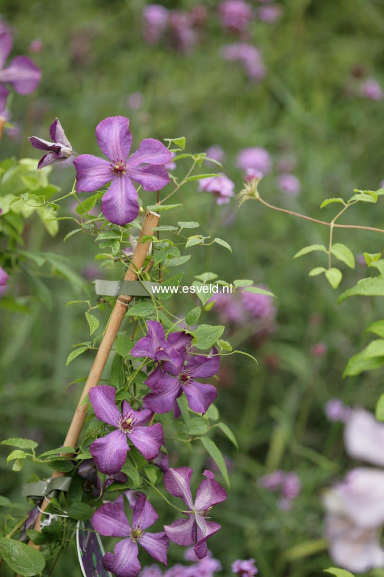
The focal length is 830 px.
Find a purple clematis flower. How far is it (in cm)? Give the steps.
Location: (121, 169)
Edge pixels: (117, 223), (127, 118)
Span in the image = √((127 − 117)² + (223 − 118)²) = 105 px
True span ≈ 8.1 cm
Depth = focal length × true span / span in the image = 830 × 8.1 / 105 = 64.0 cm
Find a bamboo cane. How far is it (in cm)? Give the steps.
Location: (106, 346)
Edge pixels: (30, 545), (155, 212)
Span in the image = √((155 − 30)² + (545 − 212)²) = 356 px
True span ≈ 28.1 cm
Depth = focal length × true span / span in the image = 830 × 28.1 / 356 = 65.5 cm
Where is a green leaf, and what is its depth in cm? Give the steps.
Location: (216, 457)
Edge pixels: (205, 437), (228, 488)
Span in the image = √((228 − 205)² + (488 − 437)²) = 56 px
True span ≈ 4.6 cm
Depth = focal length × true span / span in the image = 830 × 4.6 / 56 = 68.2 cm
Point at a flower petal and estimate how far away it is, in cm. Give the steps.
Location: (120, 201)
Edge pixels: (120, 225), (122, 175)
Span in the image = √((122 − 120)² + (225 − 175)²) = 50 px
True span ≈ 3.7 cm
Depth = focal length × true span / span in the image = 830 × 3.7 / 50 = 61.4 cm
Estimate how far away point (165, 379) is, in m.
0.620
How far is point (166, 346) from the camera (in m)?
0.624
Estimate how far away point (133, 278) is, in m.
0.664
